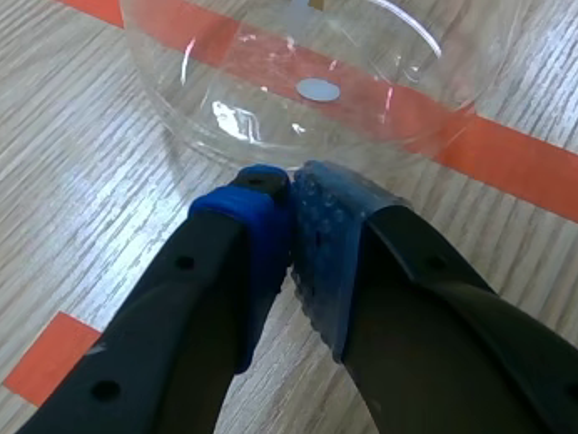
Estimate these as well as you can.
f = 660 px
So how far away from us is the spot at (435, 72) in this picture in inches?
7.3
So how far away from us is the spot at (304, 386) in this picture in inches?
5.5
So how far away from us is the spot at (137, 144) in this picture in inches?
7.0
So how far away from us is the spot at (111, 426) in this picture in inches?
2.5
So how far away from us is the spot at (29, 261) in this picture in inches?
6.2
